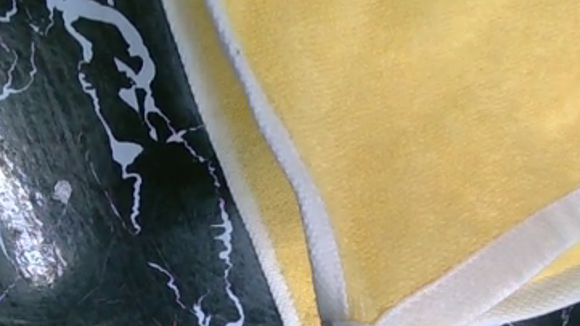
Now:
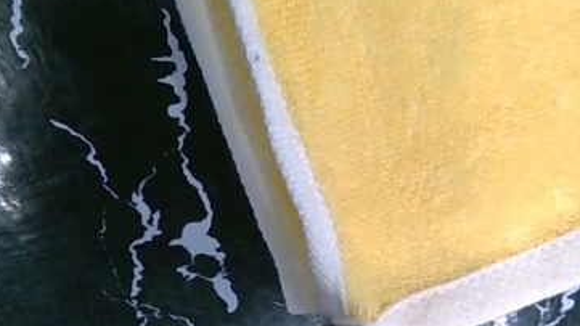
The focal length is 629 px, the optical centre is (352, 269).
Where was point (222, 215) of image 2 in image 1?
[250, 316]
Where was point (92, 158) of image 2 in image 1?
[171, 284]
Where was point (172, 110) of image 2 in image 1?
[222, 254]
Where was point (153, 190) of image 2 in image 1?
[207, 303]
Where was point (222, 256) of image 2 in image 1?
out of view
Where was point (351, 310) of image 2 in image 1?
moved
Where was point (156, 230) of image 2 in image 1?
out of view
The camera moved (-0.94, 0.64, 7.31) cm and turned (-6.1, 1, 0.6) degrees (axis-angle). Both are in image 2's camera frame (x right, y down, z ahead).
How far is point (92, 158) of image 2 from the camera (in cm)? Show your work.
Match in image 1: (171, 284)
Lens distortion: small
With the camera's turn undone = (171, 284) rotated by (6.1, -1, -0.6) degrees = (158, 219)
Shift in x = 158 - 92 = 66 px
Pixels from centre = 158 - 352 = -194 px
Depth = (focal length · move right - pixels from centre · move ahead) / shift = (629 · (-0.94) - (-194) · 7.31) / 66 = (-591.26 - (-1418.14)) / 66 = 826.88 / 66 = 12.5 cm
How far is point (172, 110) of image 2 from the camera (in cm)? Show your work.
Match in image 1: (222, 254)
Lens distortion: small
With the camera's turn undone = (222, 254) rotated by (6.1, -1, -0.6) degrees = (209, 188)
Shift in y = 188 - 110 = 78 px
Pixels from centre = 188 - 269 = -81 px
Depth = (focal length · move down - pixels from centre · move ahead) / shift = (629 · 0.64 - (-81) · 7.31) / 78 = (402.56 - (-592.11)) / 78 = 994.67 / 78 = 12.8 cm
